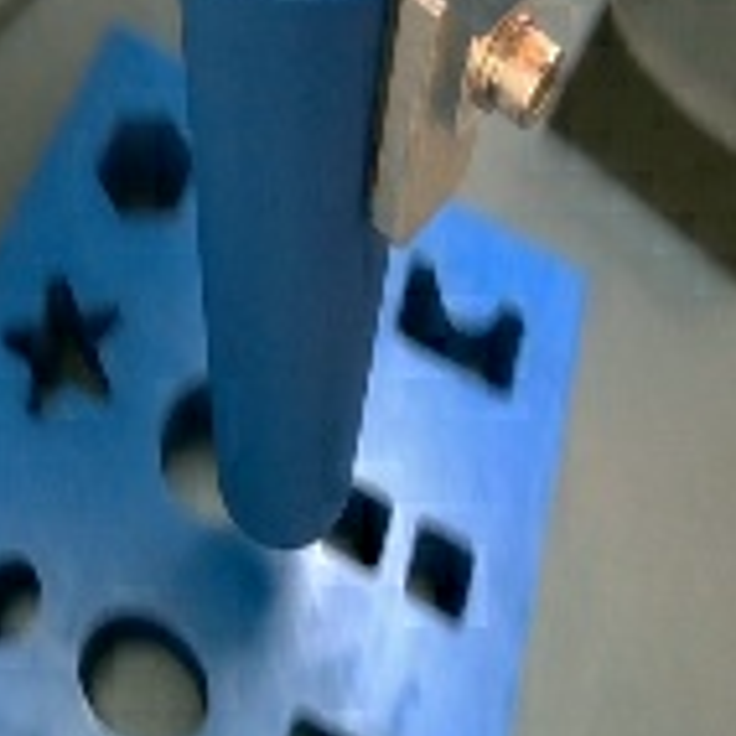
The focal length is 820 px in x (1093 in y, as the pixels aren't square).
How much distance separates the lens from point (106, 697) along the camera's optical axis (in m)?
0.313

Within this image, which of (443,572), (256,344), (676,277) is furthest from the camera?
(676,277)

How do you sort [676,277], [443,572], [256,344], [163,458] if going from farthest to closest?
1. [676,277]
2. [443,572]
3. [163,458]
4. [256,344]

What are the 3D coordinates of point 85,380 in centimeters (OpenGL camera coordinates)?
(-12.3, -0.5, -34.4)

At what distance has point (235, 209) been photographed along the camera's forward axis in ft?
0.475

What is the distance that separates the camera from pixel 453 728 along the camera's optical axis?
11.51 inches

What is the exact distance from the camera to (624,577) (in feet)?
1.241

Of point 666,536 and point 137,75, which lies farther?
point 666,536

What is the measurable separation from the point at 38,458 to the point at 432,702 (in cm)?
15.3

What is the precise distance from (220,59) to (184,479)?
0.237m

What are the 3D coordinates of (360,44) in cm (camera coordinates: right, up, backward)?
(-0.1, 3.6, -11.7)

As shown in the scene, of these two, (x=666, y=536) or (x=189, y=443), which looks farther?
(x=666, y=536)

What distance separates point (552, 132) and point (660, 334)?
3.84 inches

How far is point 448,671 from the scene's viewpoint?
0.298 metres

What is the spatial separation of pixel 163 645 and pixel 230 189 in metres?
0.207

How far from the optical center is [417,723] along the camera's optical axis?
0.290 meters

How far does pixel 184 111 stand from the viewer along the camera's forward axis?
34.5 cm

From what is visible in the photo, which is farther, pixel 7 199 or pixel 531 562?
pixel 7 199

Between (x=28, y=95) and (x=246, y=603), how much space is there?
23.0 cm

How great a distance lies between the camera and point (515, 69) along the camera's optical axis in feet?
0.377

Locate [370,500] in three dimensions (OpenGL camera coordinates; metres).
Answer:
(0.000, -0.037, -0.316)

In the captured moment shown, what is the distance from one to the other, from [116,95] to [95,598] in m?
0.162

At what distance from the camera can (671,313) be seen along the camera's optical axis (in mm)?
428
